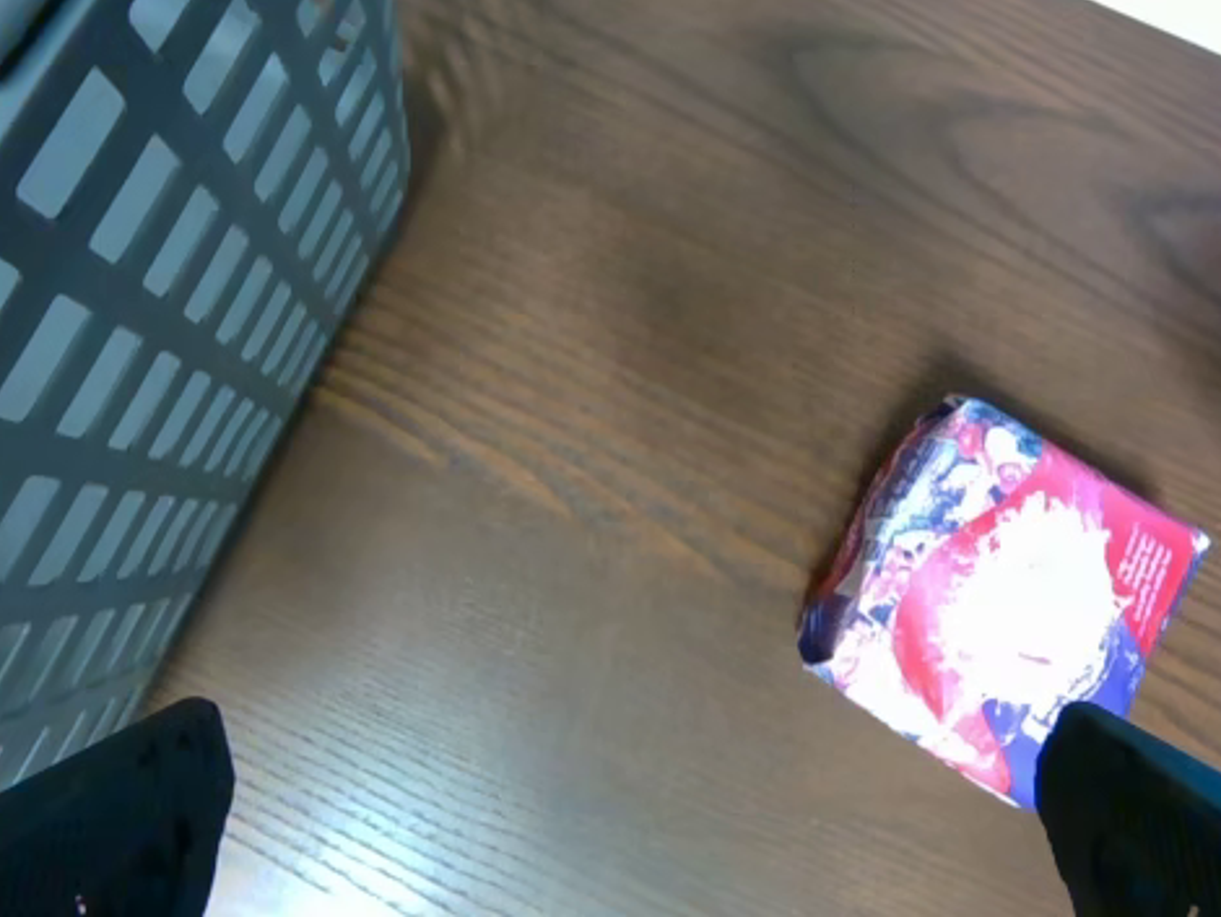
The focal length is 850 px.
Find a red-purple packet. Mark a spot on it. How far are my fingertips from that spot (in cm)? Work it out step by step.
Where the fingertips would meet: pixel (623, 750), depth ≈ 9.5 cm
Red-purple packet: pixel (998, 593), depth ≈ 32.2 cm
Ahead = object depth - fingertip depth = 32.2 - 9.5 = 22.7 cm
Right of the fingertips ≈ 14.1 cm
Down from the fingertips ≈ 2.1 cm
Straight-line distance = √(ahead² + right² + down²) = √(22.7² + 14.1² + 2.1²) = 26.8 cm
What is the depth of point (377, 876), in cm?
35.0
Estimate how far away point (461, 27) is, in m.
0.414
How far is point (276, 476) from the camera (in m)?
0.373
